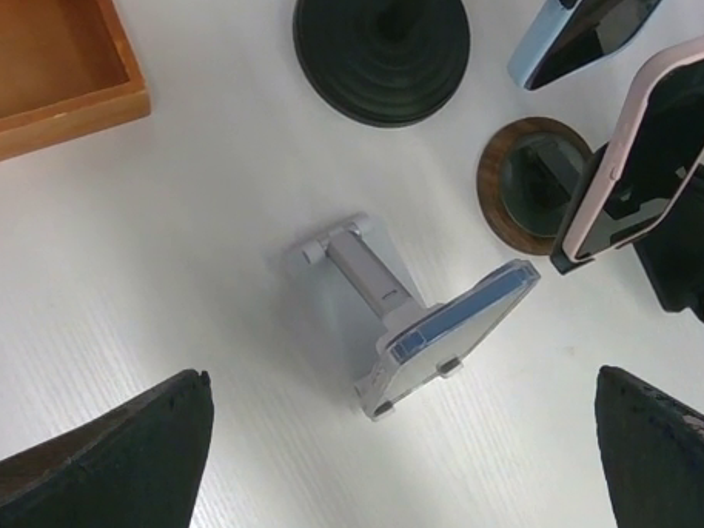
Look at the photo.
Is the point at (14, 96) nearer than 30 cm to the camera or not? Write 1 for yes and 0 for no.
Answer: 0
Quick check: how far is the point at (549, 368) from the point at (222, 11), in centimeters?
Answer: About 30.6 cm, straight-line.
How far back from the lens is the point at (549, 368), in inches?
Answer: Roughly 17.5 in from the viewpoint.
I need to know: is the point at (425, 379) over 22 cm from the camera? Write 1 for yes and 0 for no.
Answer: 1
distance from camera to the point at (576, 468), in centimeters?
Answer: Close to 44.6 cm.
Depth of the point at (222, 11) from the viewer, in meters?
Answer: That's 0.401 m.
